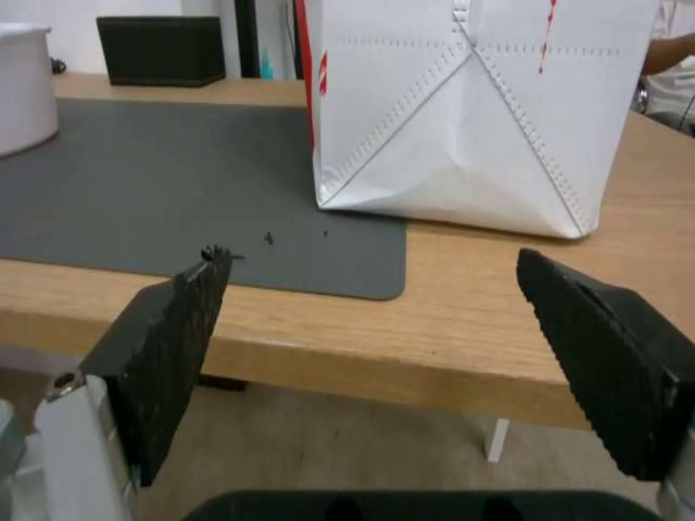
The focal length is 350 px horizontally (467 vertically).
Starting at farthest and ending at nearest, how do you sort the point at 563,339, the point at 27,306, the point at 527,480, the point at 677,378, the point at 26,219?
the point at 527,480 > the point at 26,219 > the point at 27,306 > the point at 563,339 > the point at 677,378

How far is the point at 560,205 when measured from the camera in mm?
249

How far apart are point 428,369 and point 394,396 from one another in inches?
0.94

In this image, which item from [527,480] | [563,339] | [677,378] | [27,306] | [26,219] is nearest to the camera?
[677,378]

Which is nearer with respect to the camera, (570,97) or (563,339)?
(563,339)

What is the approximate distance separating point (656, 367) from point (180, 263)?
24.4cm

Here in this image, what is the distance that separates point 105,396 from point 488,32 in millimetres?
241

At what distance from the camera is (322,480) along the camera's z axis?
1050 mm

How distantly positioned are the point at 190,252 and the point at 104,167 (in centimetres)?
20.0

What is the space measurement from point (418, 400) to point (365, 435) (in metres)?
1.039

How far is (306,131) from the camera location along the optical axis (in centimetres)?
47.1

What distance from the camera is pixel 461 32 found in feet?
0.734

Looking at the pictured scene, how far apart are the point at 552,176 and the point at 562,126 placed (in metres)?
0.026

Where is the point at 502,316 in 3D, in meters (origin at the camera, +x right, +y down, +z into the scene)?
(0.091, 0.024, 0.209)

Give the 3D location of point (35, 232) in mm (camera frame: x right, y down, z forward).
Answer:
(-242, -18, 271)

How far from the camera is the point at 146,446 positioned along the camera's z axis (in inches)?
2.90

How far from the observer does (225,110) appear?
55.0 centimetres

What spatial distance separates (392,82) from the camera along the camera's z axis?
0.244 metres

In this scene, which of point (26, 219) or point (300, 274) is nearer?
point (300, 274)

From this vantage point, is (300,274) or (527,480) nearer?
(300,274)

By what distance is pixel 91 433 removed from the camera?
0.205ft

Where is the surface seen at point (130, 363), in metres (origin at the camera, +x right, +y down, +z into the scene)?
(-0.044, 0.015, 0.071)

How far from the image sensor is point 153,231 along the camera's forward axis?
271 mm
